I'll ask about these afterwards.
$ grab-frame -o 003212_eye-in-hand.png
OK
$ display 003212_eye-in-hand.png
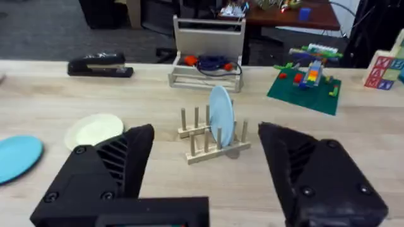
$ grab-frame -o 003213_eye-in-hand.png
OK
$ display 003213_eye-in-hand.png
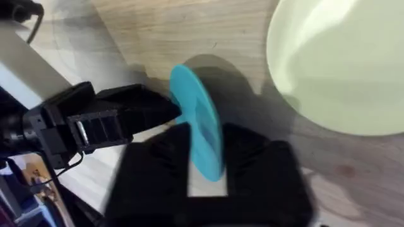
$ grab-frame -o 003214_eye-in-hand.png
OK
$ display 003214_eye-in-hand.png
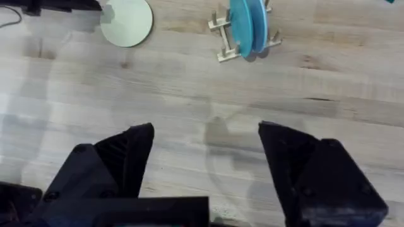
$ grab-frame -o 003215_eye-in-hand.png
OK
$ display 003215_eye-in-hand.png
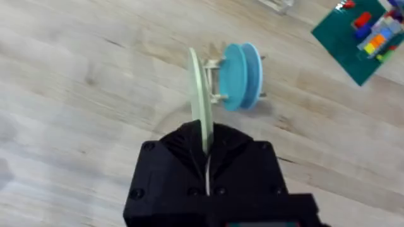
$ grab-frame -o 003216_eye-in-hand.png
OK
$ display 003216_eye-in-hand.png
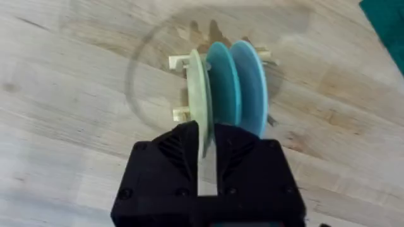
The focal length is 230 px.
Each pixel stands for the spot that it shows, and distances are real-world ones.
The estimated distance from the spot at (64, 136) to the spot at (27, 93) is 6.8 centimetres.
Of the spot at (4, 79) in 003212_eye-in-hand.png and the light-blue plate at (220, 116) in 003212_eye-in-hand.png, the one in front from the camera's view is the light-blue plate at (220, 116) in 003212_eye-in-hand.png.
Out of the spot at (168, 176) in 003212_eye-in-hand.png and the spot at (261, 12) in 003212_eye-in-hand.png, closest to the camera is the spot at (168, 176) in 003212_eye-in-hand.png.
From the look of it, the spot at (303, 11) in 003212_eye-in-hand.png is 127.7 centimetres from the camera.
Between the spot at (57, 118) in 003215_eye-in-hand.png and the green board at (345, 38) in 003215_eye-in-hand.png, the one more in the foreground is the spot at (57, 118) in 003215_eye-in-hand.png.
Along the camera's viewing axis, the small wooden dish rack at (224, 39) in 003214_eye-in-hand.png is 46.6 centimetres out.
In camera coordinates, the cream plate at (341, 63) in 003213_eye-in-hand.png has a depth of 14.9 centimetres.
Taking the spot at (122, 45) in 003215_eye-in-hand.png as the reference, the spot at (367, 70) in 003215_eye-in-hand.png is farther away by 6.7 centimetres.
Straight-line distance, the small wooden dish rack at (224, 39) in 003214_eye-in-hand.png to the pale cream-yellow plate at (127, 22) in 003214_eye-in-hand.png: 21.2 centimetres.
